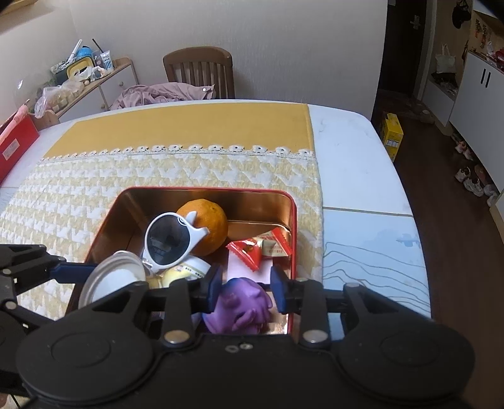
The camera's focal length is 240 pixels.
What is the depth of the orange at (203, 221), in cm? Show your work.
Physical size: about 5.0 cm
Opposite edges: (196, 199), (214, 251)
Size in pixels = sqrt((214 - 196)^2 + (251 - 199)^2) = 55 px
Distance from the camera = focal length * physical size / size in pixels = 240 * 5.0 / 55 = 21.8 cm
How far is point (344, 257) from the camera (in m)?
0.23
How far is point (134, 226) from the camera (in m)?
0.26
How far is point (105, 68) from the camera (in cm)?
84.4
